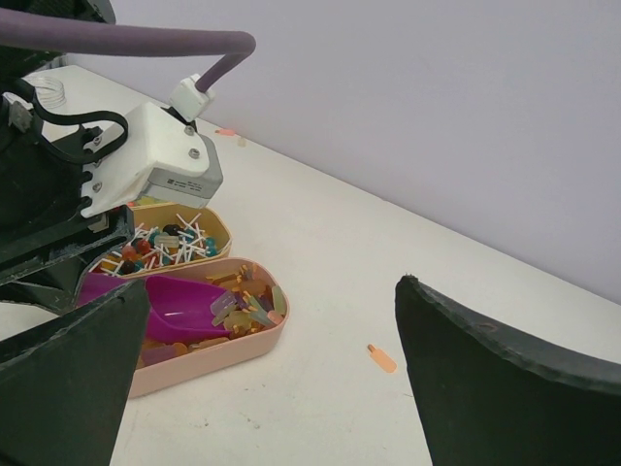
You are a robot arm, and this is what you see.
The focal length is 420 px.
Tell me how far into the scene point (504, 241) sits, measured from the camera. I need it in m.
about 0.683 meters
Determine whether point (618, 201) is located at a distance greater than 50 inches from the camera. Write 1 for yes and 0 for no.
0
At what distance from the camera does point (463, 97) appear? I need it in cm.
about 60.7 centimeters
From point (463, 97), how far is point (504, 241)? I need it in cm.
about 23.4 centimeters
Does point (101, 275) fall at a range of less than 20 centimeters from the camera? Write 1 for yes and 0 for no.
0
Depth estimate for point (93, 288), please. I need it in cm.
about 29.9 centimeters
